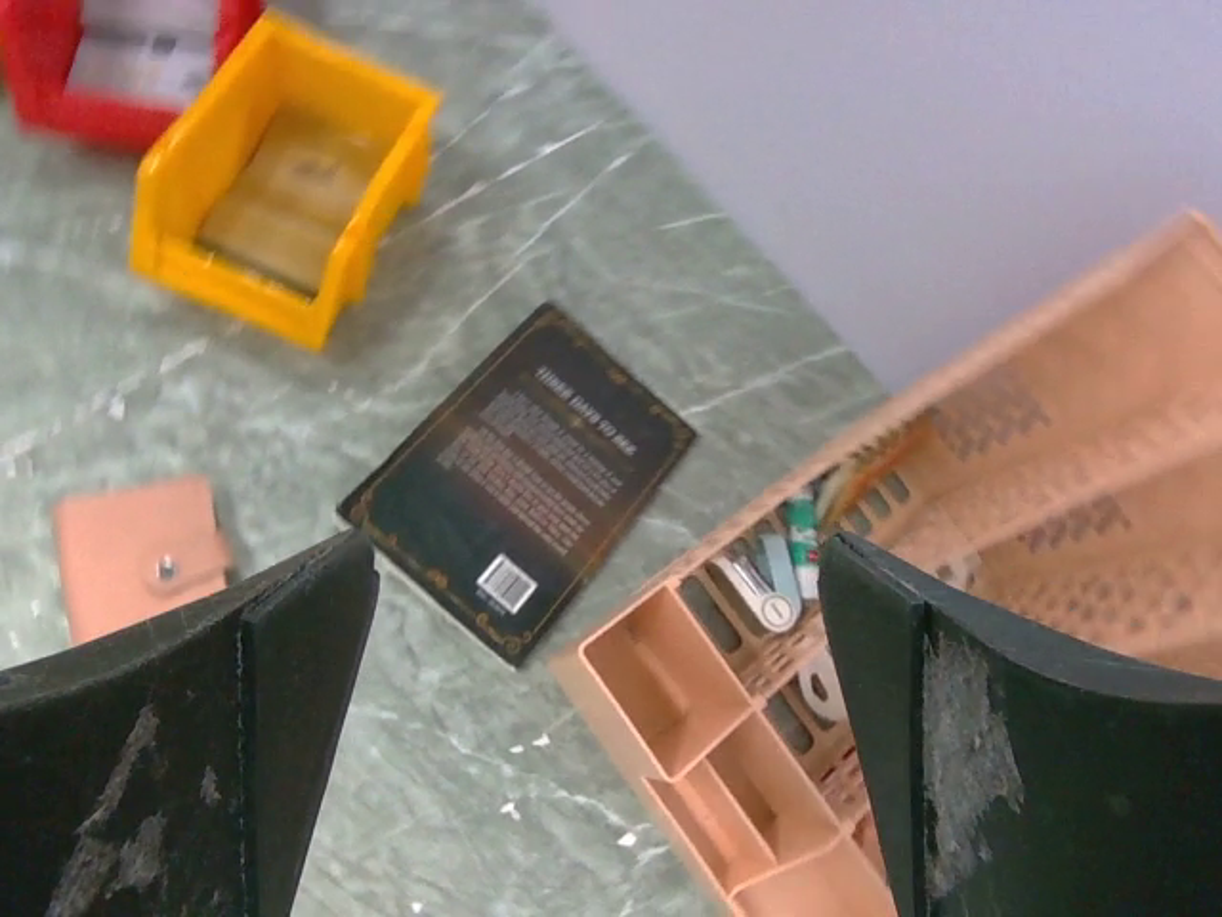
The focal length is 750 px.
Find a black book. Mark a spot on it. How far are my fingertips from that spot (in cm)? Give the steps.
Where the fingertips would meet: pixel (609, 538), depth ~ 14.9 cm
Black book: pixel (503, 505), depth ~ 47.8 cm
Ahead = object depth - fingertip depth = 47.8 - 14.9 = 32.9 cm
Right of the fingertips ~ -7.5 cm
Down from the fingertips ~ 1.6 cm
Total distance = sqrt(ahead**2 + right**2 + down**2) = sqrt(32.9**2 + (-7.5)**2 + 1.6**2) = 33.8 cm
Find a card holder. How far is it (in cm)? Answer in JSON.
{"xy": [142, 549], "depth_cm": 40.6}
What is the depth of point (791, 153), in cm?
55.1
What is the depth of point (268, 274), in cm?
48.0
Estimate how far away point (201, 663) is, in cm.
8.8
